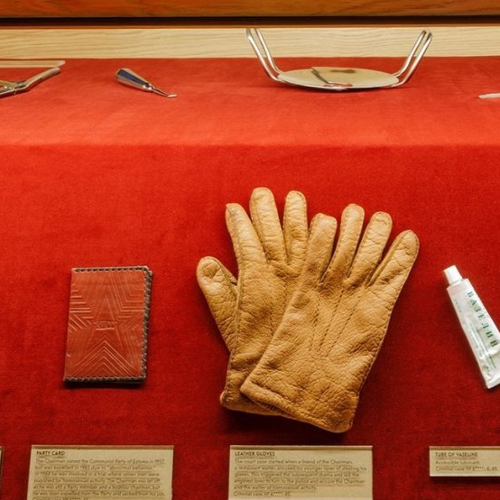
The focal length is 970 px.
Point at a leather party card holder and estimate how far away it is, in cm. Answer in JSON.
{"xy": [108, 325], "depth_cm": 100.8}
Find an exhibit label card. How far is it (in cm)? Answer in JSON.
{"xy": [101, 476], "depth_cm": 95.4}
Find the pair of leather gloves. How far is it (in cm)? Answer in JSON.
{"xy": [304, 306], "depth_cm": 99.1}
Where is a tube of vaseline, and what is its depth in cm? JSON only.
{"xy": [480, 331], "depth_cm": 101.5}
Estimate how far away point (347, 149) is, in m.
1.07
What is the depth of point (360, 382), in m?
0.98
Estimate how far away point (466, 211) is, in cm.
106.3
